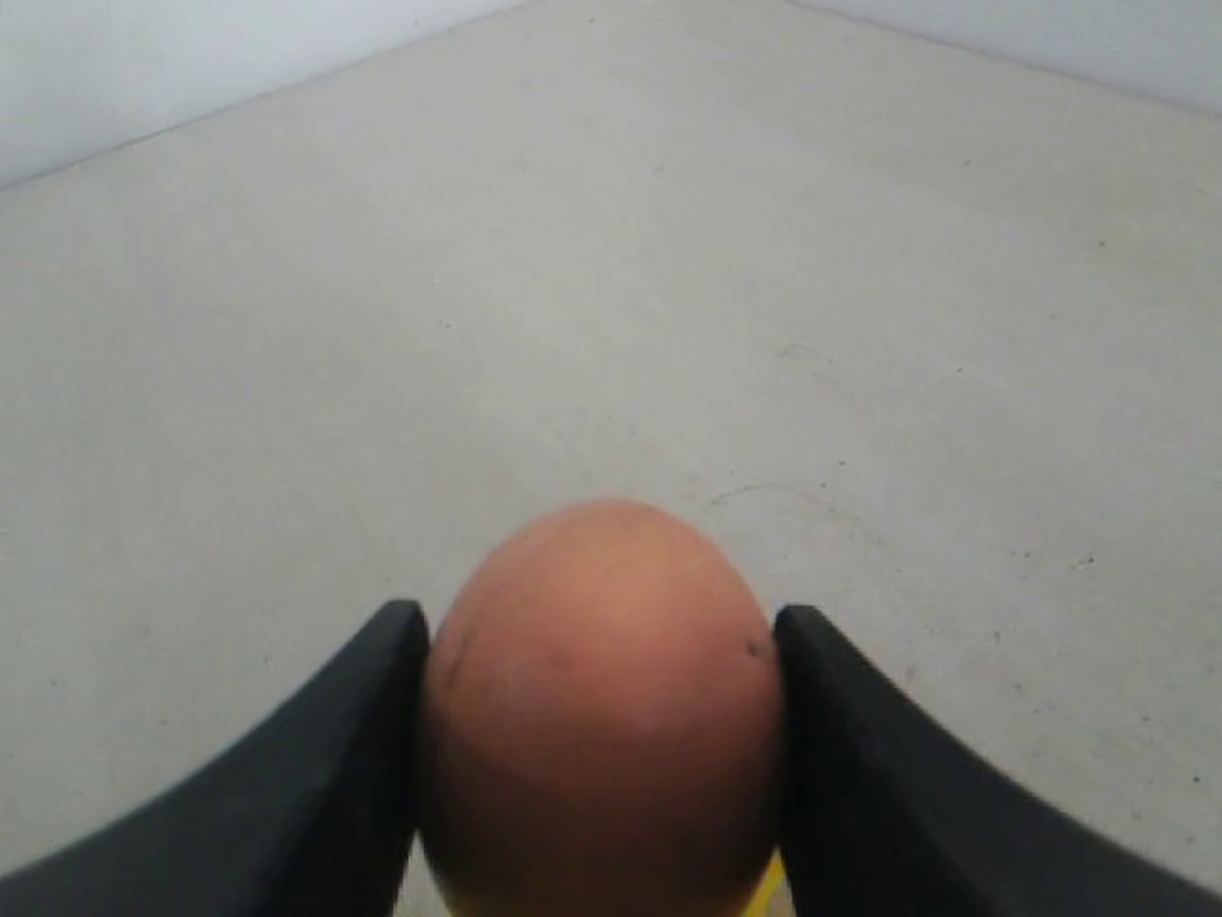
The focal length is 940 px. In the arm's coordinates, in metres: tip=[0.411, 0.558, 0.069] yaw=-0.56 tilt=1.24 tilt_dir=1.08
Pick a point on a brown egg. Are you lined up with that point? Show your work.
Brown egg: at (600, 717)
Going straight down, the gripper lands at: (603, 667)
Gap right in the picture ≈ 0.005 m
Gap up in the picture ≈ -0.023 m
Picture right, in the arm's axes = (cos(yaw), sin(yaw)) = (cos(-0.56), sin(-0.56)) = (0.847, -0.531)
Picture up, in the arm's axes = (-sin(yaw), cos(yaw)) = (0.531, 0.847)
Move = gap right * picture right + gap up * picture up = 0.005 * (0.847, -0.531) + (-0.023) * (0.531, 0.847) = (-0.008, -0.022) m
New position = tip + move = (0.411, 0.558) + (-0.008, -0.022) = (0.403, 0.536) m
Distance to move = sqrt((-0.008)^2 + (-0.022)^2) = 0.023 m
Lined up (within 0.02 m)? 0.023 >= 0.02, so no
